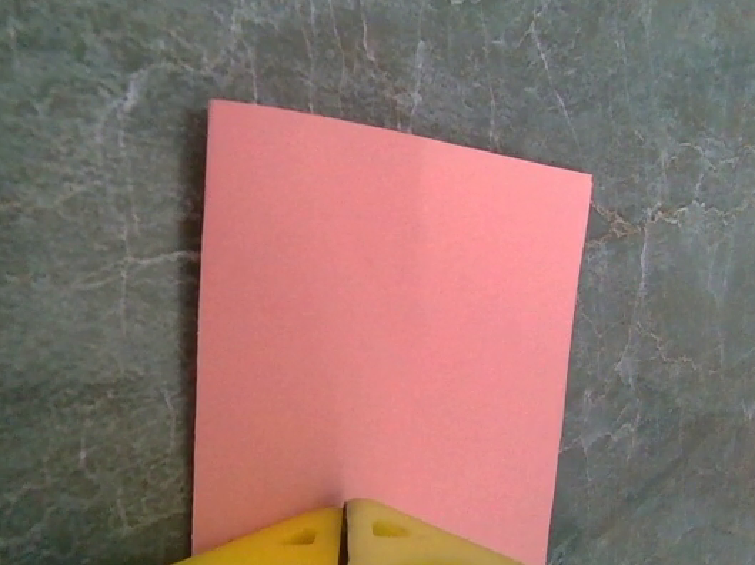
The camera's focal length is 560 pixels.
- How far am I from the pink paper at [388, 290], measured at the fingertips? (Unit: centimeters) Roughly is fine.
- 4cm
